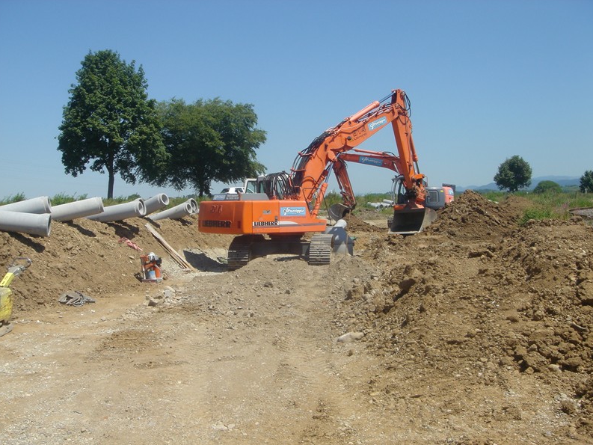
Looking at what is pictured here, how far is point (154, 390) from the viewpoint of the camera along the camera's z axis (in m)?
6.00

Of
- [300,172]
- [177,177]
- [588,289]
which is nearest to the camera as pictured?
[588,289]

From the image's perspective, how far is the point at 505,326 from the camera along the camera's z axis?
5.78 meters

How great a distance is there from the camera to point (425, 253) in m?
13.8

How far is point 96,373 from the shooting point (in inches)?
260

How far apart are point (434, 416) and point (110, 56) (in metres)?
28.4

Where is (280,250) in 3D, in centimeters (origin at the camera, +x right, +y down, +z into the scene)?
(-39, 70, 1473)

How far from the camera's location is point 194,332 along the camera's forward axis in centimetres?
833

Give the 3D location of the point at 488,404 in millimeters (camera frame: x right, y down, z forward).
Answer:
(1507, 1431, 4687)

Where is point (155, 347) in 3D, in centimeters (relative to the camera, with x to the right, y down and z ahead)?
(-180, 159, 762)

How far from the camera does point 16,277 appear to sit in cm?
999

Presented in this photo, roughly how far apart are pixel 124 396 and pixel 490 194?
34563 millimetres

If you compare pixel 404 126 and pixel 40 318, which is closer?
pixel 40 318

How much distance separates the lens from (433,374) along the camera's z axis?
5.48 metres

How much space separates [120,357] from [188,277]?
6847mm

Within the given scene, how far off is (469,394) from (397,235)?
13102mm

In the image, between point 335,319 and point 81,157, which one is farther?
point 81,157

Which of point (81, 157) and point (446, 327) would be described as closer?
point (446, 327)

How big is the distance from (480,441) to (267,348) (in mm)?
3638

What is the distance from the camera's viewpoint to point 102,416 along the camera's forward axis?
209 inches

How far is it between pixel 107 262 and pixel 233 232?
9.04 feet

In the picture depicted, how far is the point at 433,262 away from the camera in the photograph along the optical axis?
958 cm

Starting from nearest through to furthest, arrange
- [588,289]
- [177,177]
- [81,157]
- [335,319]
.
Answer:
[588,289] < [335,319] < [81,157] < [177,177]
